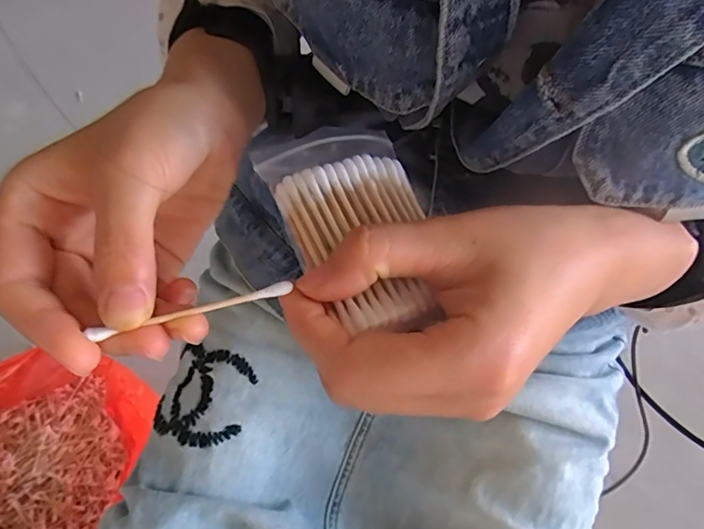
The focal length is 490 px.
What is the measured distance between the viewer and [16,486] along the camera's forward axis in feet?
2.247

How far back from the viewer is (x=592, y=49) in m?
0.166

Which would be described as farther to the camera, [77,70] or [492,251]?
[77,70]

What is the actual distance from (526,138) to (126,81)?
6.275 ft

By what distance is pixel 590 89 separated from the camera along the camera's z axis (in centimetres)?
17.4

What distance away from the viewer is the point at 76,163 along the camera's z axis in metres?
0.186

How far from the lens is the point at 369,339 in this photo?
15.6 centimetres

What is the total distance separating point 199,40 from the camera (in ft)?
0.842

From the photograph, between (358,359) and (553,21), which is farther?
(553,21)

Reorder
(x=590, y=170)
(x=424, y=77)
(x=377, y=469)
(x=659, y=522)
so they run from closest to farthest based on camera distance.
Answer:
(x=590, y=170) → (x=424, y=77) → (x=377, y=469) → (x=659, y=522)

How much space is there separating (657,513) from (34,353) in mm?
1064

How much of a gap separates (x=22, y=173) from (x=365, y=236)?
131 mm

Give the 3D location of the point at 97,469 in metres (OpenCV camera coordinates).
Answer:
(-0.370, 0.297, 0.716)

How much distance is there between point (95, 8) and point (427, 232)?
6.180 ft

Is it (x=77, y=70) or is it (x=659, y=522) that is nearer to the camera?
(x=659, y=522)

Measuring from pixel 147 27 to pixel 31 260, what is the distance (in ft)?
6.367

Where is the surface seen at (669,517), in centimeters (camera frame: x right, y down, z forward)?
(51.6, 41.0, 80.2)

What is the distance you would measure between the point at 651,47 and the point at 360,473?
344 mm

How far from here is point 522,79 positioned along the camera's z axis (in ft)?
0.773

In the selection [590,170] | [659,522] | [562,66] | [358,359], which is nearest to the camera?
[358,359]

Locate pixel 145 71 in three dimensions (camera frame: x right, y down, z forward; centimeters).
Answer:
(-76.8, -71.5, 183.5)

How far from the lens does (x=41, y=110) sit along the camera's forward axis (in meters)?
1.564

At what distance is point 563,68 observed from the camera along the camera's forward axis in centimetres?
17.5
